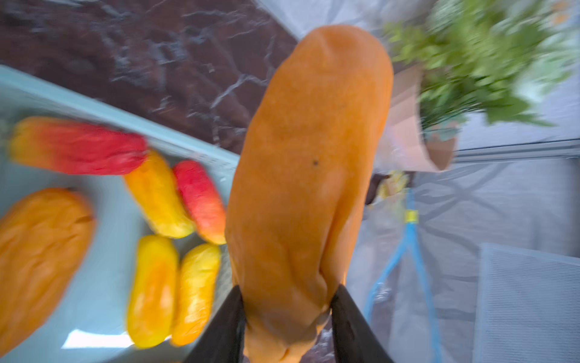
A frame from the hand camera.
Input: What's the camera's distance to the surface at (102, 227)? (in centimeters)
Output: 24 centimeters
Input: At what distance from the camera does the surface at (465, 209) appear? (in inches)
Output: 25 inches
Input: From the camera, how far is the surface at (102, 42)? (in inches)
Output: 10 inches
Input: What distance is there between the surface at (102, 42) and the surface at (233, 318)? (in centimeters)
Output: 34 centimeters
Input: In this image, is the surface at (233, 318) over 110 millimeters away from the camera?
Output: No
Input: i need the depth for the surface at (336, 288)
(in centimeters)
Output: 8 centimeters
